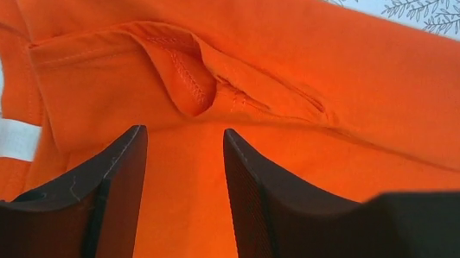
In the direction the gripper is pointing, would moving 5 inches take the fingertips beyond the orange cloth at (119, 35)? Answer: yep
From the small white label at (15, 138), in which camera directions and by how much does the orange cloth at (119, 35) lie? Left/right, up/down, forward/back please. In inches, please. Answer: 2.8 inches right; 2.6 inches up; 0.6 inches back
